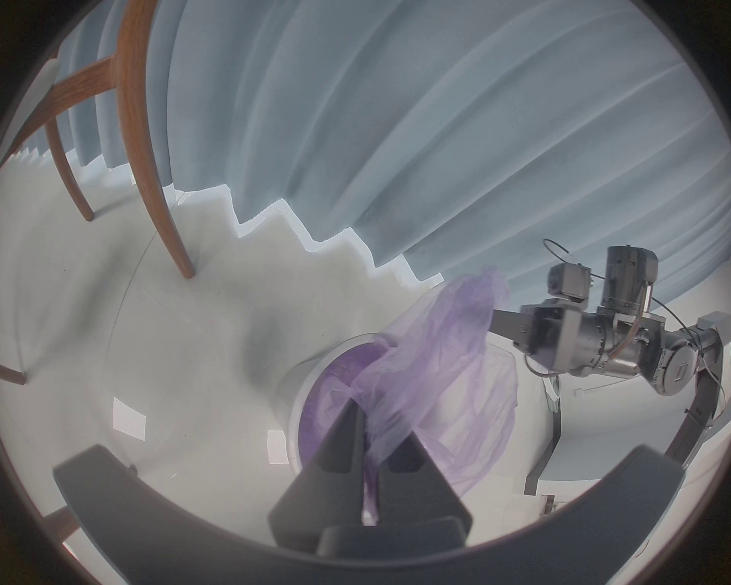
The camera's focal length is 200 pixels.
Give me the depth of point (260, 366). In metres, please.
0.353 metres
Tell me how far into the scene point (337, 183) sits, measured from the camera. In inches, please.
13.9 inches
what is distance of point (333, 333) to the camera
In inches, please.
18.5 inches
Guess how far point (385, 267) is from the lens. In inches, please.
25.1 inches
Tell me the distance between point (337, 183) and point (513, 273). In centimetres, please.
61.2 centimetres
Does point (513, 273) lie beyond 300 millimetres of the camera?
yes
